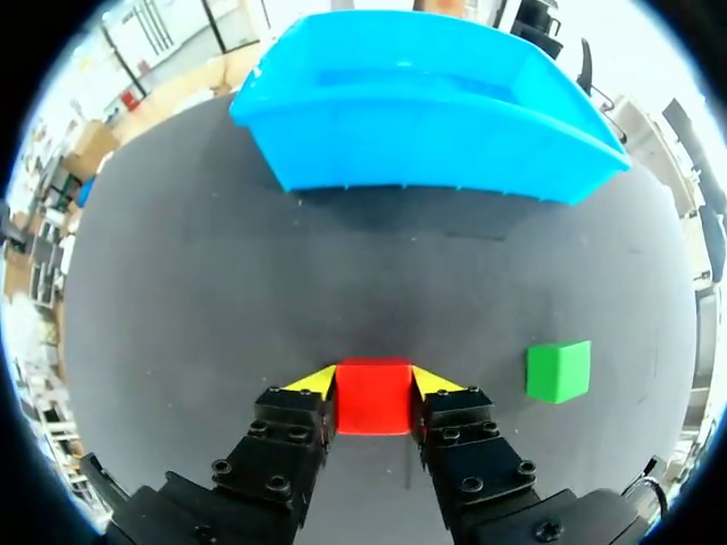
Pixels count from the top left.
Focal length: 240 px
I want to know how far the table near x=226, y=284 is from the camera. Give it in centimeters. about 12.0 cm
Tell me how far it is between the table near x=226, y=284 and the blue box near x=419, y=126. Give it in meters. about 0.130 m
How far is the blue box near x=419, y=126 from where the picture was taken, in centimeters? about 8.7 cm
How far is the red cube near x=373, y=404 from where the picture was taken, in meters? about 0.088 m
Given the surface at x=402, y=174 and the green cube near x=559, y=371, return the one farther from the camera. the surface at x=402, y=174
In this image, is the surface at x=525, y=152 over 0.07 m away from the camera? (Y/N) Y
